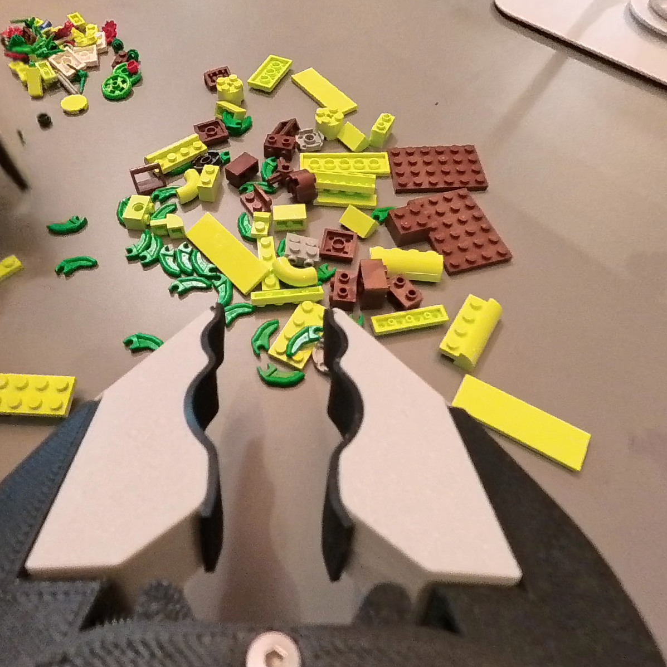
What's the depth to the point at (43,303) in cm? Number only. 19.1
Is the point at (100,639) or is the point at (462,483) the farther one from the camera? point at (462,483)
What's the camera's distance to the point at (263,207) in cm? Number only. 22.9
